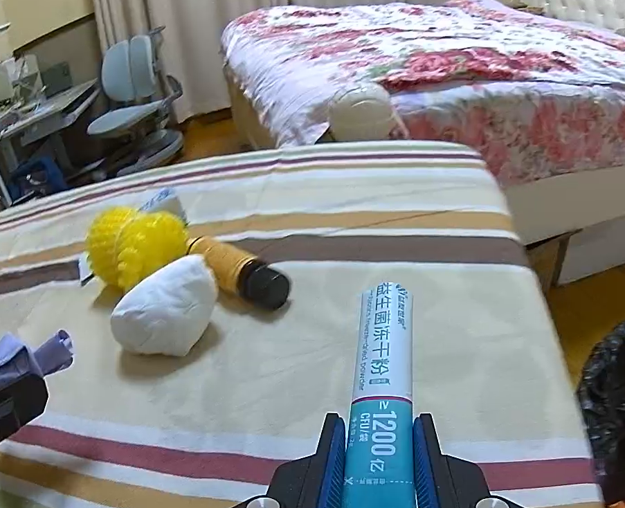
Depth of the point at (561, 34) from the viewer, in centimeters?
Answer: about 135.6 cm
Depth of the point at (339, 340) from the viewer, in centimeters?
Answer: about 19.8 cm
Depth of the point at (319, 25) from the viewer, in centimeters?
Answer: about 163.0 cm
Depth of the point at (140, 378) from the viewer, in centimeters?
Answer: about 19.7 cm
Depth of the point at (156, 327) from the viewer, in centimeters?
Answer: about 19.2 cm
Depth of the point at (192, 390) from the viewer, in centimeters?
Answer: about 18.6 cm
